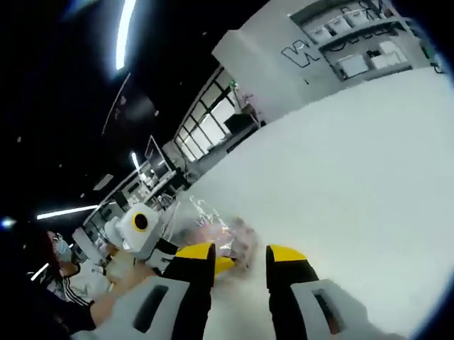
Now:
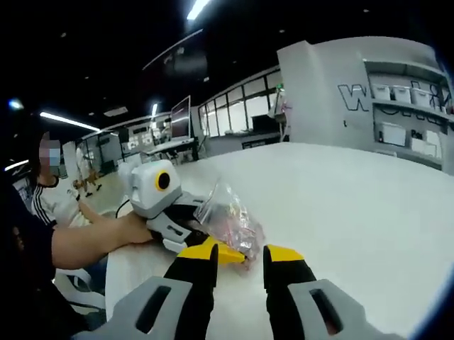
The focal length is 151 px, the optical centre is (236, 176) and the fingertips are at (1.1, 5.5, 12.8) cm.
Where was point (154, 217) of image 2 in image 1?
[149, 256]
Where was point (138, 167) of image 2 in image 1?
[119, 220]
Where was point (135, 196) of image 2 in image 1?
[125, 245]
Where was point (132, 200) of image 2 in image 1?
[125, 250]
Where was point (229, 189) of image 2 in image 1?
[201, 202]
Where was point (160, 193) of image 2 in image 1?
[143, 233]
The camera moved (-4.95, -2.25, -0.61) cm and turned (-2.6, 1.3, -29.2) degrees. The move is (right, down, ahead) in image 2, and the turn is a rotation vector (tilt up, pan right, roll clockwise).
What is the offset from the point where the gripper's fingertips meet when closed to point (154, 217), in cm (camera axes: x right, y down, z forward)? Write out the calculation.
Same point in image 1: (149, 256)
Lens distortion: too large to triangulate
Depth ≈ 17.1 cm
Right of the camera ≈ -10.8 cm
Down from the camera ≈ 5.3 cm
Offset = (right, down, depth) - fingertips = (-10.8, 5.3, 17.1) - (1.1, 5.5, 12.8) = (-11.9, -0.2, 4.3) cm
Is that point where the fingertips would close? no
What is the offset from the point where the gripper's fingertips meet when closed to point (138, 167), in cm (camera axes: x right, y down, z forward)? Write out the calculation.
Same point in image 1: (119, 220)
Lens distortion: too large to triangulate
Depth ≈ 16.9 cm
Right of the camera ≈ -13.0 cm
Down from the camera ≈ -1.2 cm
Offset = (right, down, depth) - fingertips = (-13.0, -1.2, 16.9) - (1.1, 5.5, 12.8) = (-14.1, -6.7, 4.1) cm
Is that point where the fingertips would close? no
